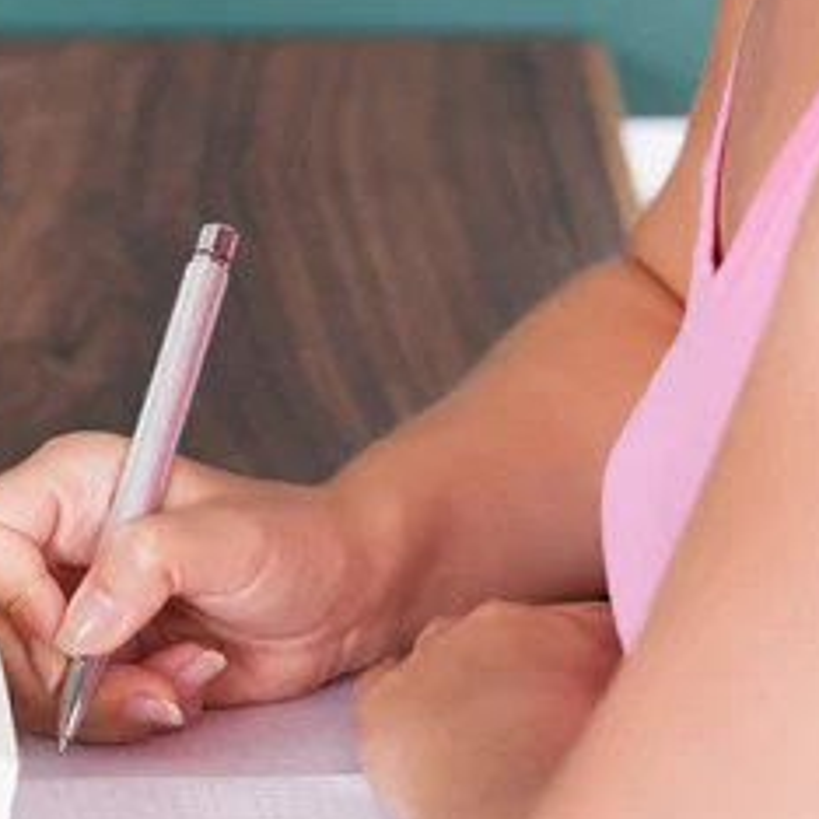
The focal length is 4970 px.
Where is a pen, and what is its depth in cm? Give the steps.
Location: (155, 428)
Endpoints: (57, 743), (218, 225)
Size in the image = √((218 - 57)² + (743 - 225)²) = 542 px
True size ≈ 13.7 cm
Distance from the camera = focal length × true size / size in the image = 4970 × 13.7 / 542 = 125.6 cm
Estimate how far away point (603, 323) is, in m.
1.396
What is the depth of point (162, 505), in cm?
128.7
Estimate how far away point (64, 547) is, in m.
1.290
